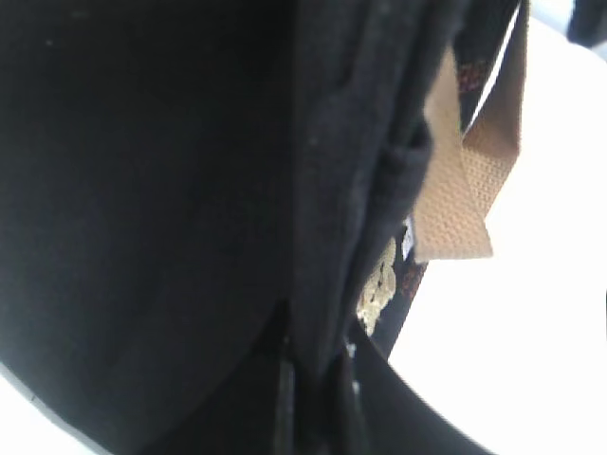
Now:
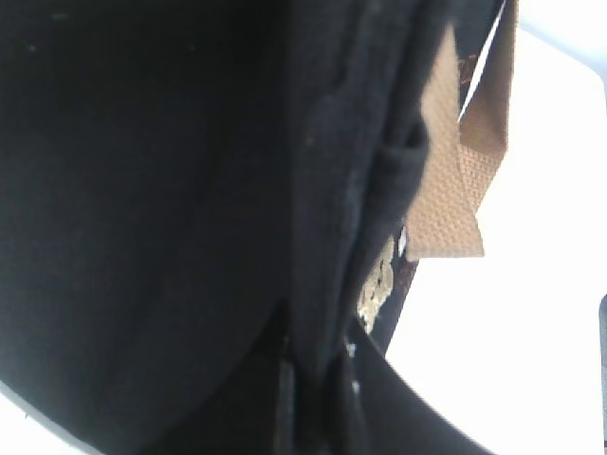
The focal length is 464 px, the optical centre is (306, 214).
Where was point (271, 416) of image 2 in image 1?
on the gripper
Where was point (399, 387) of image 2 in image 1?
on the gripper
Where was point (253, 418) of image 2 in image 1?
on the gripper
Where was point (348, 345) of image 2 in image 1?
on the gripper
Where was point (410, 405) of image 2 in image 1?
on the gripper
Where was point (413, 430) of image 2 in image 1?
on the gripper
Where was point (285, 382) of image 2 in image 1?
on the gripper
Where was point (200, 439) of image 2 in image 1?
on the gripper
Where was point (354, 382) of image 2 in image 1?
on the gripper
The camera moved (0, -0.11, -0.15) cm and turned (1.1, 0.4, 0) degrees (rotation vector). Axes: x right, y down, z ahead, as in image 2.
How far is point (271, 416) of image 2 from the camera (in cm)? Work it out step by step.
Same point in image 1: it moves with the camera, so can't triangulate
Depth by eye ≈ 7.0 cm
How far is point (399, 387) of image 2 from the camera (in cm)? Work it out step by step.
Same point in image 1: it moves with the camera, so can't triangulate
Depth by eye ≈ 8.1 cm
